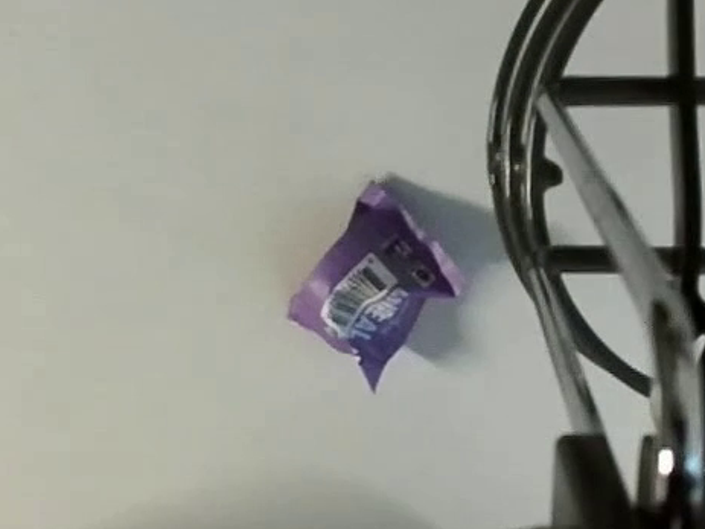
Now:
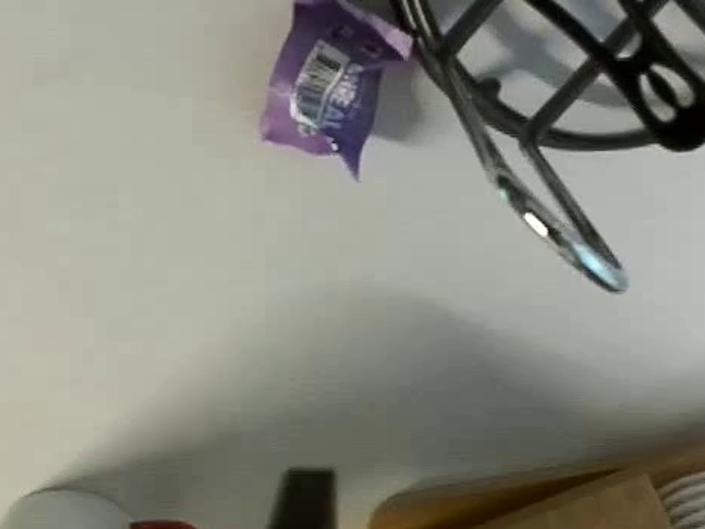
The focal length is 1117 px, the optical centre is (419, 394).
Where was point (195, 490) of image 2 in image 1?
out of view
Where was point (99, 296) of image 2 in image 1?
[76, 415]
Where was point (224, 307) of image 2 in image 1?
[202, 462]
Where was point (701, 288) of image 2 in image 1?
out of view
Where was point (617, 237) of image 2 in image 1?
hidden
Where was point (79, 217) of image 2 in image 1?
[77, 336]
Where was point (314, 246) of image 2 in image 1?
[311, 432]
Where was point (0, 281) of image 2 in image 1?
out of view
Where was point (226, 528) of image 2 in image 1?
out of view
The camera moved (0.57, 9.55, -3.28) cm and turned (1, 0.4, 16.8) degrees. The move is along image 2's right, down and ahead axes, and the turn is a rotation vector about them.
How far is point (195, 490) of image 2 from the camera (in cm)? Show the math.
Match in image 1: out of view, so can't triangulate
Depth ≈ 51.5 cm
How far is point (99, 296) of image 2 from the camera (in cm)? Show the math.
Match in image 1: (76, 415)
Lens distortion: small
With the camera's turn undone = (76, 415) rotated by (-1, -0.4, -16.8) degrees = (91, 534)
Shift in y = 534 - 296 = 238 px
Pixels from centre = 534 - 394 = 140 px
Depth = (focal length * move down - pixels from centre * move ahead) / shift = (1117 * 9.55 - 140 * (-3.28)) / 238 = (10667.35 - (-459.2)) / 238 = 11126.55 / 238 = 46.8 cm
